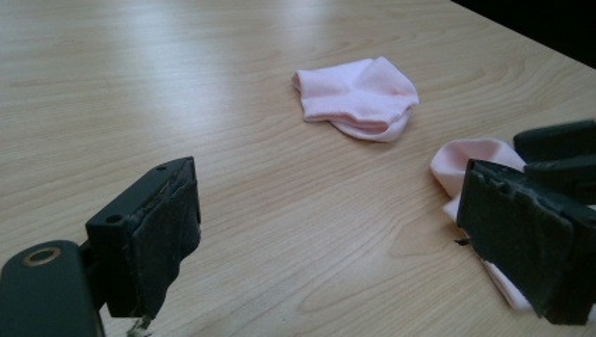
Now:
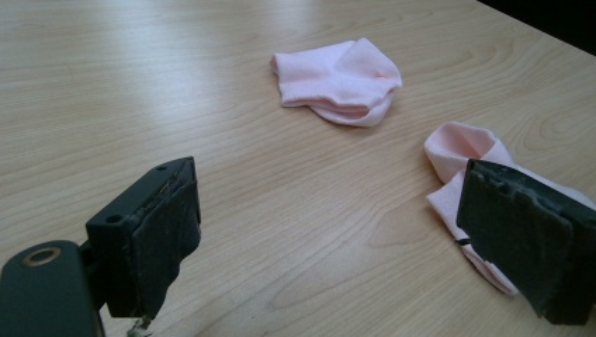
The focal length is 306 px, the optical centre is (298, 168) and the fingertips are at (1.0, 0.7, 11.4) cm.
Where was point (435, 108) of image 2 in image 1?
[449, 125]
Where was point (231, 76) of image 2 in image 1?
[255, 91]
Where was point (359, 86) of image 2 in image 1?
[378, 103]
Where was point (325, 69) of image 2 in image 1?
[345, 86]
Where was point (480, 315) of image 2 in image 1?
[497, 324]
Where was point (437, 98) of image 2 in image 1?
[452, 115]
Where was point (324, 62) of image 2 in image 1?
[343, 79]
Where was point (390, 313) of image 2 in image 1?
[411, 320]
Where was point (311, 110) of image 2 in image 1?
[332, 125]
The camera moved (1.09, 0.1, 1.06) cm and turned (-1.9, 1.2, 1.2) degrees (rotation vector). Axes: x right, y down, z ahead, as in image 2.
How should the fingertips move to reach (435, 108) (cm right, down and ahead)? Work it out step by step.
Match in image 1: (449, 125)
Lens distortion: small
Corrected for the turn = (449, 125) rotated by (1.9, -1.2, -1.2) degrees = (441, 112)
Shift in x = 441 - 435 = 6 px, too small to triangulate
Depth by eye ~ 25.5 cm
Right of the camera = (x - centre x) * depth / focal length = (435 - 298) * 25.5 / 306 = 11.4 cm
Down from the camera = (y - centre y) * depth / focal length = (108 - 168) * 25.5 / 306 = -5.0 cm
Offset = (right, down, depth) - fingertips = (11.4, -5.0, 25.5) - (1.0, 0.7, 11.4) = (10.4, -5.7, 14.1) cm
If I closed now, would that point be between the fingertips? no
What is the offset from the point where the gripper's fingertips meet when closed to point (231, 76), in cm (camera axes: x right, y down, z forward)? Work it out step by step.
Match in image 1: (255, 91)
Lens distortion: small, but the shift is too small to rely on once the turn is undone
Depth by eye ~ 23.8 cm
Right of the camera = (x - centre x) * depth / focal length = (231 - 298) * 23.8 / 306 = -5.2 cm
Down from the camera = (y - centre y) * depth / focal length = (76 - 168) * 23.8 / 306 = -7.2 cm
Offset = (right, down, depth) - fingertips = (-5.2, -7.2, 23.8) - (1.0, 0.7, 11.4) = (-6.2, -7.9, 12.4) cm
If I closed now, would that point be between the fingertips? no
